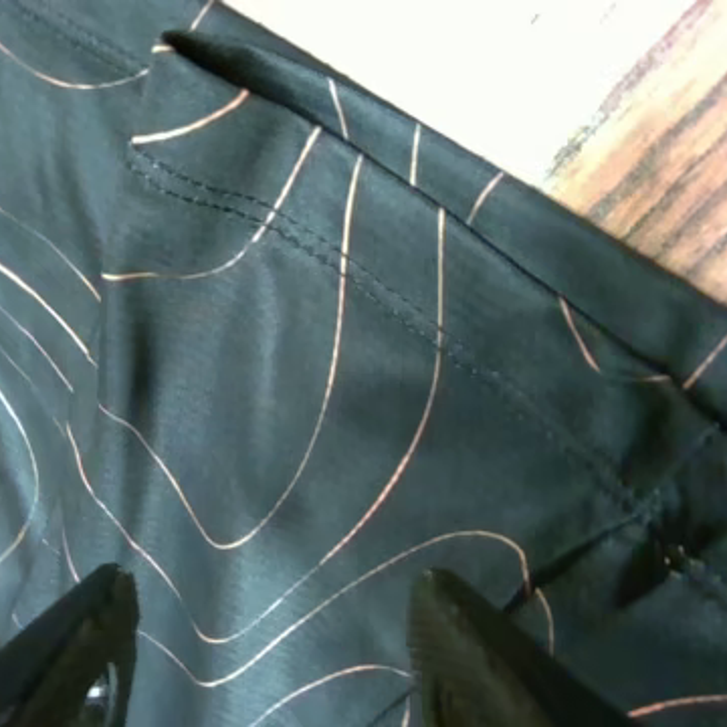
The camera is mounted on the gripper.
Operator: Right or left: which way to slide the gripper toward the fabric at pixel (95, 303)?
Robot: left
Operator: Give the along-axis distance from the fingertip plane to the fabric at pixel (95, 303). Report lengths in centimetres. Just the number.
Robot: 6.2
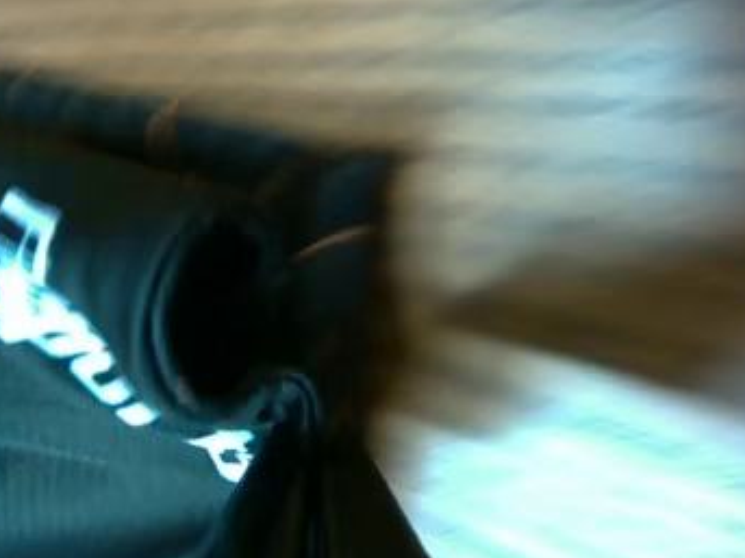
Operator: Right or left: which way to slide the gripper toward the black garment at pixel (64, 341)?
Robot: left
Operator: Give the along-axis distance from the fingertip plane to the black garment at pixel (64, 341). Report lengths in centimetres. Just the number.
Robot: 2.2
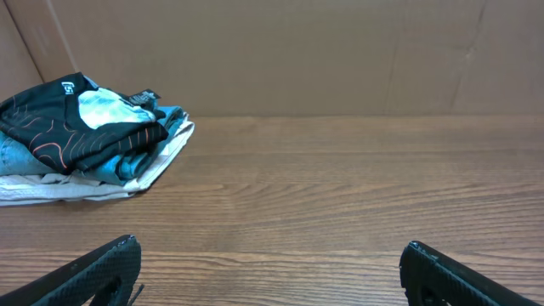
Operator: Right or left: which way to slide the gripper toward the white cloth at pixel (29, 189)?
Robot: left
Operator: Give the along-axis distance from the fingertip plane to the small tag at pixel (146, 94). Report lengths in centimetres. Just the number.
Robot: 38.7
